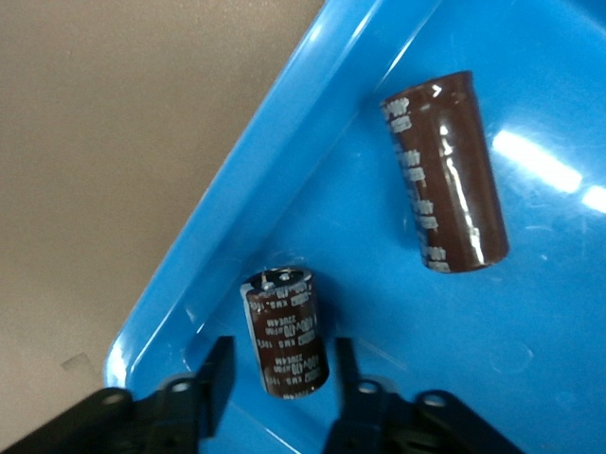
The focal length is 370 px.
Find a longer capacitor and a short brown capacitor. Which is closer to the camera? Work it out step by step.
Longer capacitor: at (443, 171), depth ≈ 11.0 cm
Short brown capacitor: at (285, 332), depth ≈ 13.3 cm
Compare the depths: 11.0 < 13.3
Closer to the camera: longer capacitor
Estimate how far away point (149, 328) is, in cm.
14.5
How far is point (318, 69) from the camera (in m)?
0.109
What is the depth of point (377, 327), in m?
0.160
